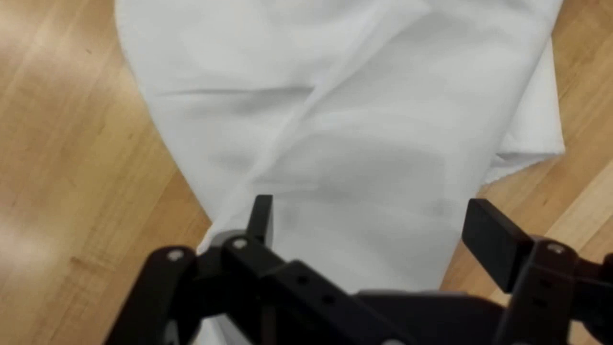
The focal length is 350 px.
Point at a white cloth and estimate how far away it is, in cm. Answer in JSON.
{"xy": [354, 134], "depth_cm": 16.7}
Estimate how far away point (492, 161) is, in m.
0.184
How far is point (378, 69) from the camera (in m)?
0.165
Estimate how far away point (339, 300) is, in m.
0.082
